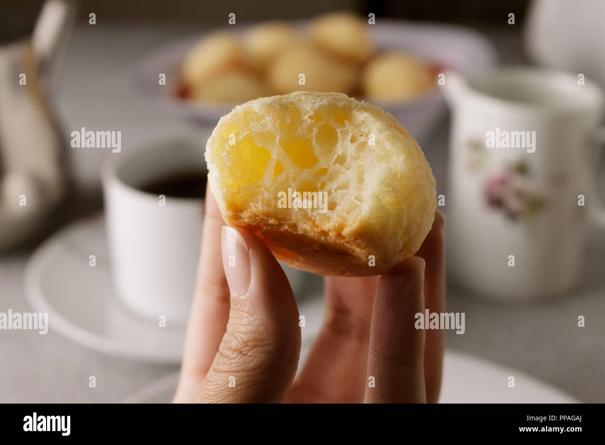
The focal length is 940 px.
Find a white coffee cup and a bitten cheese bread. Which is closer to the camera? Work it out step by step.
White coffee cup: pixel (153, 231), depth ≈ 34.0 cm
Bitten cheese bread: pixel (324, 182), depth ≈ 22.3 cm
Comparison: 22.3 < 34.0
Closer to the camera: bitten cheese bread
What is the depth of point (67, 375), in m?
0.335
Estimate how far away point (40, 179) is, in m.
0.421
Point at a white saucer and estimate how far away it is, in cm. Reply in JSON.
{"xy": [454, 385], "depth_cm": 29.9}
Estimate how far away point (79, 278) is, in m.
0.383
